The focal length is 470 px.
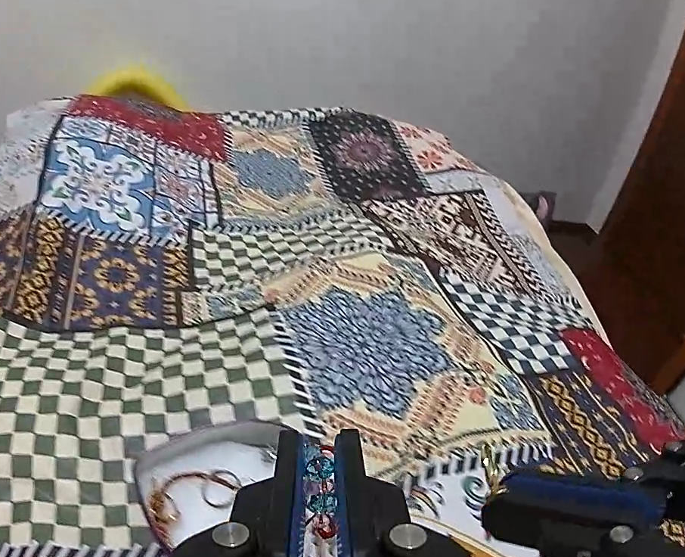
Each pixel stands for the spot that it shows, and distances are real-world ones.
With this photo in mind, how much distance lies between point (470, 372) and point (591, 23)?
1.771 m

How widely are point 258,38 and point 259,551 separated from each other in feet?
4.436

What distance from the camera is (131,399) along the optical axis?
10.82 inches

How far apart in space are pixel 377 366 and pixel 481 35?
143.3cm

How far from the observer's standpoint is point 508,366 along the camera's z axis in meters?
0.357

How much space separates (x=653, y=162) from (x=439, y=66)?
42.62 inches

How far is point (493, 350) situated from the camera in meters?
0.369

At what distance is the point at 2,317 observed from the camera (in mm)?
295

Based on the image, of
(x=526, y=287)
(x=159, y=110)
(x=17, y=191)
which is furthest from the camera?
(x=159, y=110)

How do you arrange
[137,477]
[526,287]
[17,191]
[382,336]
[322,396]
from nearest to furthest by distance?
1. [137,477]
2. [322,396]
3. [382,336]
4. [17,191]
5. [526,287]

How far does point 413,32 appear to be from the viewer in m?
1.307

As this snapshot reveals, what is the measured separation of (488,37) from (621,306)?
125.0cm

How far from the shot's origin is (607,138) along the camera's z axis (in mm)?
1819

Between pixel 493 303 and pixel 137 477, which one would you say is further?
pixel 493 303

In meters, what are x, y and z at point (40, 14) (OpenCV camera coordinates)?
(-0.787, -0.741, 0.902)

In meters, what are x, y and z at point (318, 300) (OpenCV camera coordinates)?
(-0.020, 0.018, 0.383)

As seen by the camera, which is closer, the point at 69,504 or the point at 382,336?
the point at 69,504

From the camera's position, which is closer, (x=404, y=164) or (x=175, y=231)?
(x=175, y=231)

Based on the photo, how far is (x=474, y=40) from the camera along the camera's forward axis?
137.2 centimetres

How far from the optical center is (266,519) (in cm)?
8.1

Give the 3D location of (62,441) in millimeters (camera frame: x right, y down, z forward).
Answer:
(-170, 95, 231)

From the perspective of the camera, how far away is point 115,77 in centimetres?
108.4

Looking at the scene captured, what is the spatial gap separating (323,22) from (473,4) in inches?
19.93
